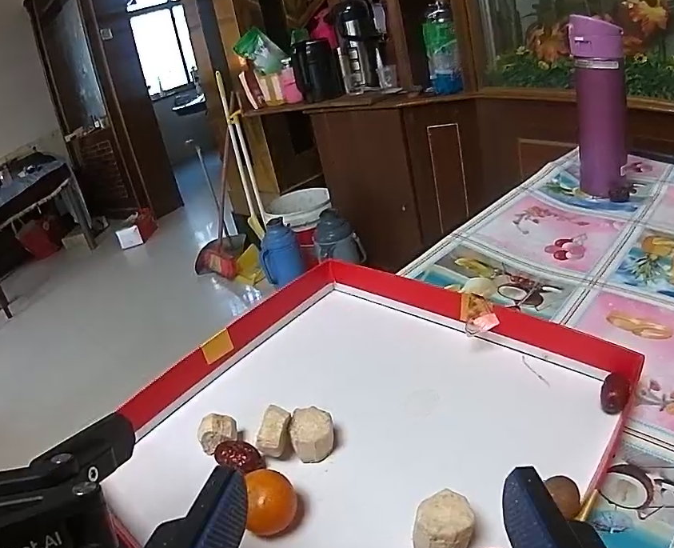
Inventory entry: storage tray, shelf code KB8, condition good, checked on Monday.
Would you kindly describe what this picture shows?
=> A gripper reaches over a white, red-edged tray holding an orange fruit, dark red wrinkled items and pale chunks, in a room with a patterned tablecloth and wooden cabinets.
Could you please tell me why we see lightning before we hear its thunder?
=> Light travels much faster than sound, so the flash reaches us first.
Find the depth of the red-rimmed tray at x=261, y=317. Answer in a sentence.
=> From the lens, the red-rimmed tray at x=261, y=317 is about 37.0 cm away.
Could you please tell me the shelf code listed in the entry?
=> The shelf code listed is KB8.
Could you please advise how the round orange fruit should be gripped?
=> Gently, around its sides, without squeezing hard.
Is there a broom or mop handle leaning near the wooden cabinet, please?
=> Yes, there is.
